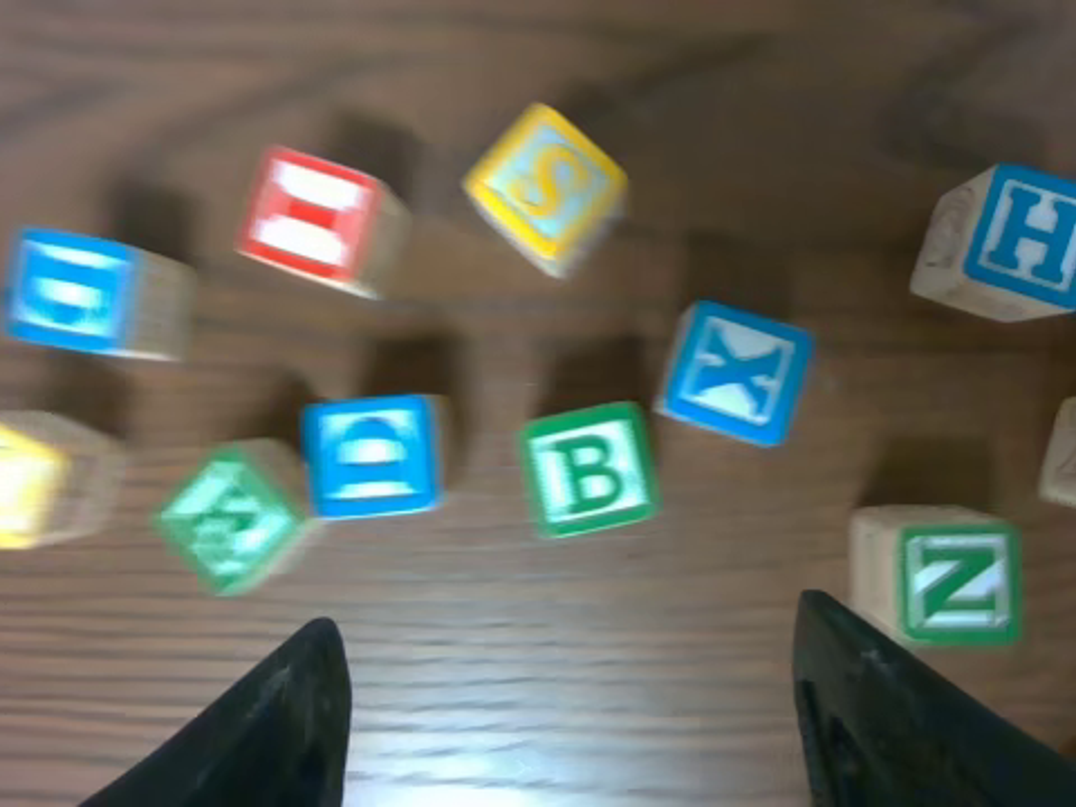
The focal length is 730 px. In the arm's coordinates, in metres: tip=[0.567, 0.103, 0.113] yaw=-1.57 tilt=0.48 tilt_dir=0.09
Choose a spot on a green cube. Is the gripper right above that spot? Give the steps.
Green cube: pixel (583, 447)
Going straight down, the gripper lands at: (570, 538)
Offset right in the image ≈ 0.004 m
Offset up in the image ≈ 0.027 m
Image right, in the arm's axes = (cos(yaw), sin(yaw)) = (cos(-1.57), sin(-1.57)) = (0.001, -1.000)
Image up, in the arm's axes = (-sin(yaw), cos(yaw)) = (1.000, 0.001)
Move = offset right × image right + offset up × image up = 0.004 × (0.001, -1.000) + 0.027 × (1.000, 0.001) = (0.027, -0.004) m
Goal = tip + move = (0.567, 0.103) + (0.027, -0.004) = (0.594, 0.099) m
Distance to move = √(0.027² + (-0.004)²) = 0.027 m
Lined up (within 0.02 m)? 0.027 ≥ 0.02, so no
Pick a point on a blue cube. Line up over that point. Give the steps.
Blue cube: pixel (743, 355)
Going straight down, the gripper lands at: (570, 538)
Offset right in the image ≈ 0.043 m
Offset up in the image ≈ 0.051 m
Image right, in the arm's axes = (cos(yaw), sin(yaw)) = (cos(-1.57), sin(-1.57)) = (0.001, -1.000)
Image up, in the arm's axes = (-sin(yaw), cos(yaw)) = (1.000, 0.001)
Move = offset right × image right + offset up × image up = 0.043 × (0.001, -1.000) + 0.051 × (1.000, 0.001) = (0.051, -0.043) m
Goal = tip + move = (0.567, 0.103) + (0.051, -0.043) = (0.618, 0.060) m
Distance to move = √(0.051² + (-0.043)²) = 0.067 m
Lined up already (within 0.02 m)? 0.067 ≥ 0.02, so no
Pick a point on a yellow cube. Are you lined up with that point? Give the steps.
Yellow cube: pixel (543, 182)
Going straight down, the gripper lands at: (570, 538)
Offset right in the image ≈ -0.007 m
Offset up in the image ≈ 0.094 m
Image right, in the arm's axes = (cos(yaw), sin(yaw)) = (cos(-1.57), sin(-1.57)) = (0.001, -1.000)
Image up, in the arm's axes = (-sin(yaw), cos(yaw)) = (1.000, 0.001)
Move = offset right × image right + offset up × image up = -0.007 × (0.001, -1.000) + 0.094 × (1.000, 0.001) = (0.094, 0.007) m
Goal = tip + move = (0.567, 0.103) + (0.094, 0.007) = (0.661, 0.110) m
Distance to move = √(0.094² + 0.007²) = 0.094 m
Lined up (within 0.02 m)? 0.094 ≥ 0.02, so no
